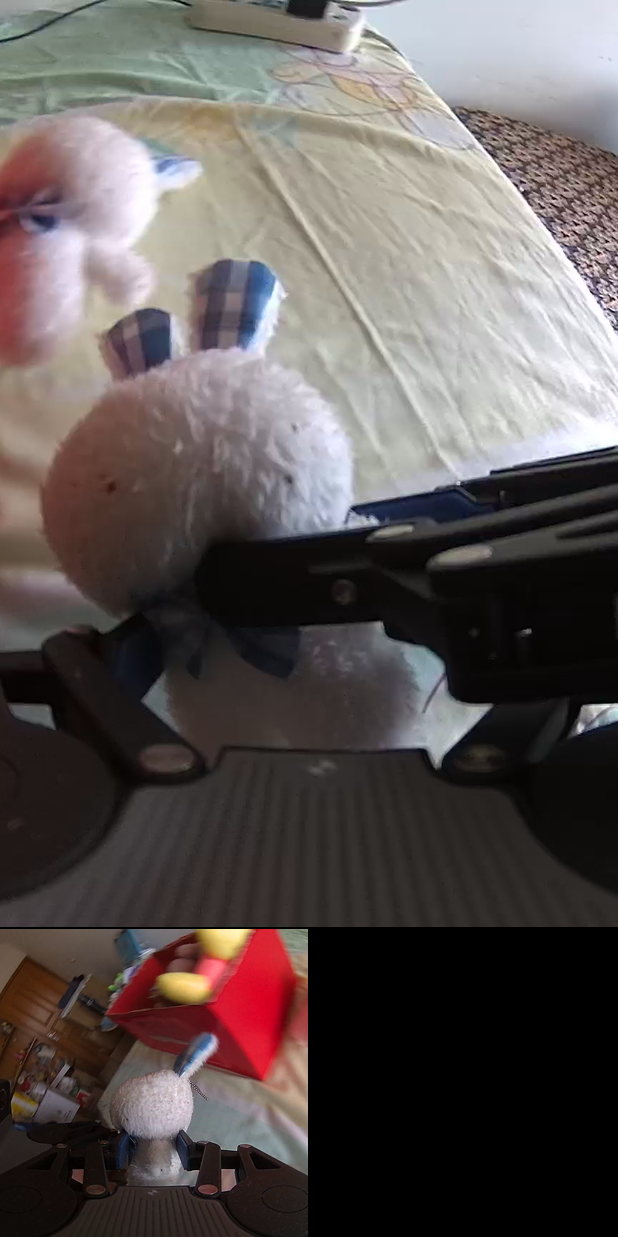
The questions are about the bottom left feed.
The surface at column 176, row 1041 is less than 11 cm from camera, true? True or false?
Answer:
False.
Compute the norm of the vector from the cluttered wooden cabinet at column 32, row 1010 to the surface at column 176, row 1041. Give it in cm.
Answer:
268 cm.
From the camera's point of view, which is nearer: the cluttered wooden cabinet at column 32, row 1010 or the red box at column 242, row 1031?
Answer:
The red box.
Distance between the surface at column 162, row 1117 and the surface at column 214, row 1124 please
Give it in cm.
Answer:
13 cm.
depth check: the surface at column 43, row 1062 beyond the white plush bunny at column 153, row 1105? True or false?
Answer:
True.
